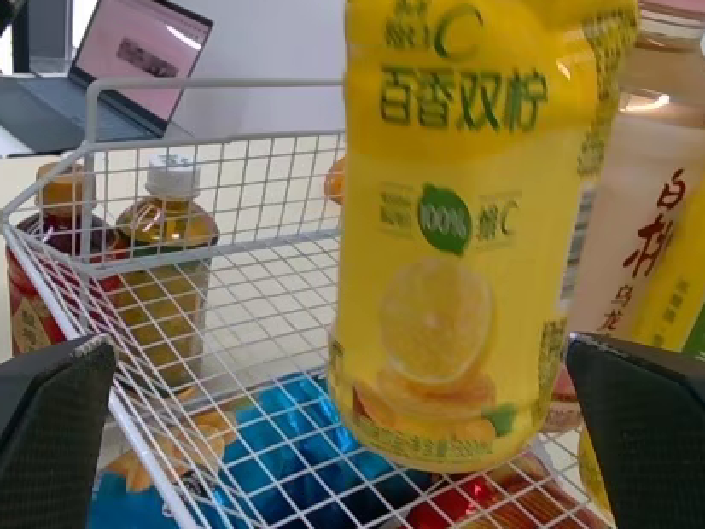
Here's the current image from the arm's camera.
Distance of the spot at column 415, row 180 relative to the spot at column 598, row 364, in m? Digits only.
0.055
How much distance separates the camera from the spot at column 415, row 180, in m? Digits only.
0.139
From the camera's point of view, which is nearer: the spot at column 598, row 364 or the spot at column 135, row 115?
spot at column 598, row 364
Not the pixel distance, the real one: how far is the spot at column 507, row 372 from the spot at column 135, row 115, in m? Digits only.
1.049
